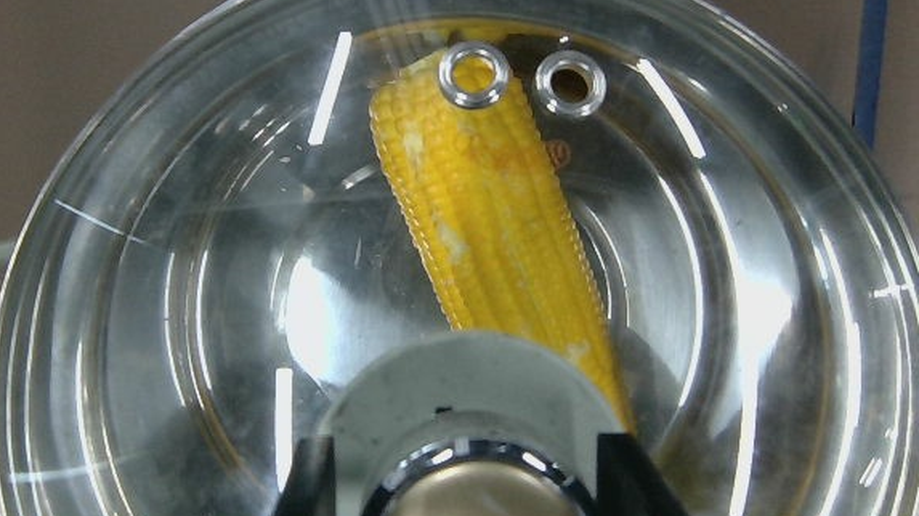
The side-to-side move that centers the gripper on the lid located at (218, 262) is 7.9 centimetres left.
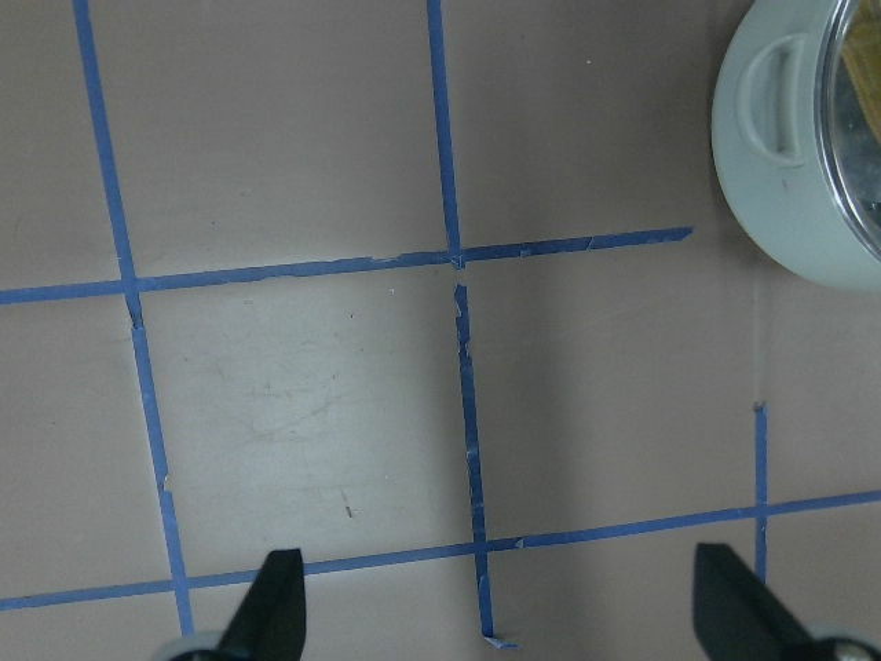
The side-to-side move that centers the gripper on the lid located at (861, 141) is 28.0 centimetres right.
